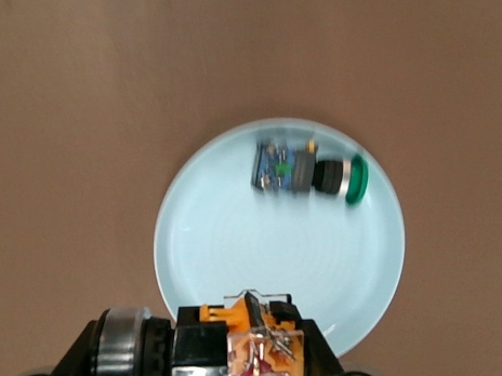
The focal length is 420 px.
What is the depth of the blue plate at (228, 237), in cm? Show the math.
Physical span ≈ 18.4 cm
Opposite edges: (163, 201), (403, 256)
Apparent span = sqrt((403 - 163)^2 + (256 - 201)^2) = 246 px
Distance from the camera = focal length * physical span / apparent span = 420 * 18.4 / 246 = 31.4 cm
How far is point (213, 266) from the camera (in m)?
0.32
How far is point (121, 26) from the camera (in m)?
0.30
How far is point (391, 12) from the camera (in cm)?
32.1
